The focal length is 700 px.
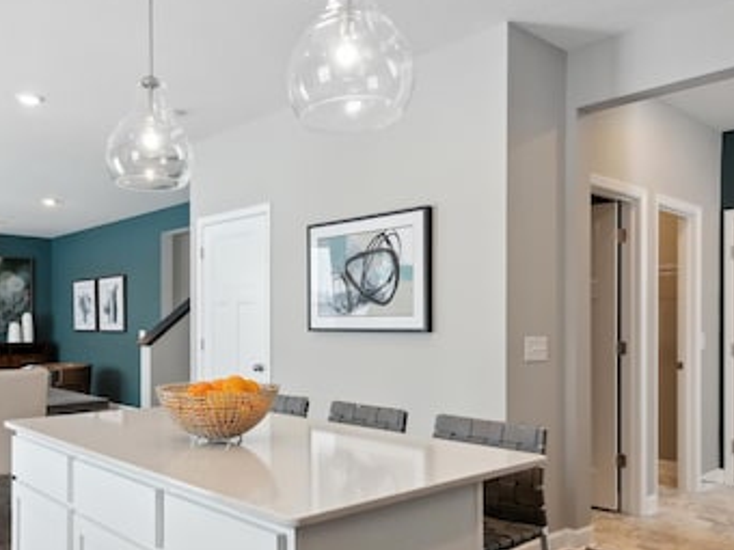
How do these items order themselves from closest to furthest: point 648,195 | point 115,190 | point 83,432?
1. point 83,432
2. point 648,195
3. point 115,190

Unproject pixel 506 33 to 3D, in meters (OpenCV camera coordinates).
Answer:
(0.64, -1.15, 3.63)

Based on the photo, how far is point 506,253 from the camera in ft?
11.5

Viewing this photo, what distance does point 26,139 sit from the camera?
5.10m

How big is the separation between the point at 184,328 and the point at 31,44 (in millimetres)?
3671

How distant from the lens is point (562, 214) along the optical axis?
12.9 ft

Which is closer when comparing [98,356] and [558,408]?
[558,408]

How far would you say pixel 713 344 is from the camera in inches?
225

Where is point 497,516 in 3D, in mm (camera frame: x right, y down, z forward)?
(407, 778, 2283)

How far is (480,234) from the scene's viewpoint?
3609 mm

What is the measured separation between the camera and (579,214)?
398 cm

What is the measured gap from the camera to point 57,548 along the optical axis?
2.05 meters

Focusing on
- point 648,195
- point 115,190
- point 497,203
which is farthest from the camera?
point 115,190

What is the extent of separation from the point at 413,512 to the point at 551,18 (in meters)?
2.81

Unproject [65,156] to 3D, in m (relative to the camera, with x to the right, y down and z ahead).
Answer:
(-2.53, -1.00, 5.65)

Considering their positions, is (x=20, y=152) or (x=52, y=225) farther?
(x=52, y=225)

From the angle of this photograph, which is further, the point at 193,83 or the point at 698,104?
the point at 698,104

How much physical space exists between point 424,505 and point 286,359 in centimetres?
305

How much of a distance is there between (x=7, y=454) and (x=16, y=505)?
5.10 feet

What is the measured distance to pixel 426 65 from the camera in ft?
12.9

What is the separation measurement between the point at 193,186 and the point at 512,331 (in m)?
3.03

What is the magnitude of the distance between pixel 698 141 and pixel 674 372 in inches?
73.3

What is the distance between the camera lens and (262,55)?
3785 millimetres
